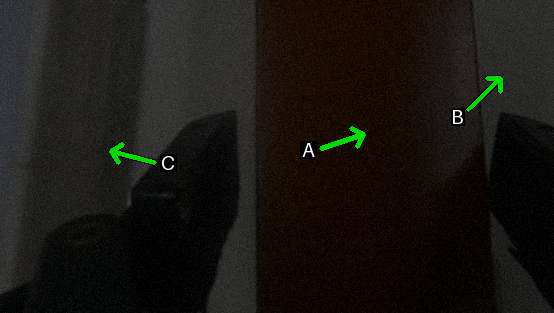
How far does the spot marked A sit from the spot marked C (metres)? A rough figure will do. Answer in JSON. {"estimate_m": 0.09}
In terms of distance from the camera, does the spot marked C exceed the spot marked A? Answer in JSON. {"estimate": true}
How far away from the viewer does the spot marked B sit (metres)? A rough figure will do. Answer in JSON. {"estimate_m": 0.15}
